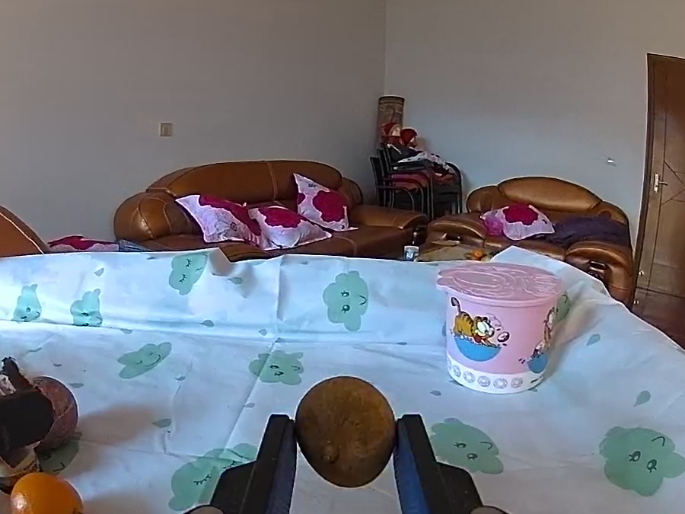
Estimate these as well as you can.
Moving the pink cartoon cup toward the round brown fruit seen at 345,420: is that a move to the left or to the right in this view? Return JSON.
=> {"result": "left"}
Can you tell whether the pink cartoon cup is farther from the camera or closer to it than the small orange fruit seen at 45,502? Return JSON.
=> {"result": "farther"}
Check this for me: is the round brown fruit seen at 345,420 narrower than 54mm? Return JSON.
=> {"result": true}
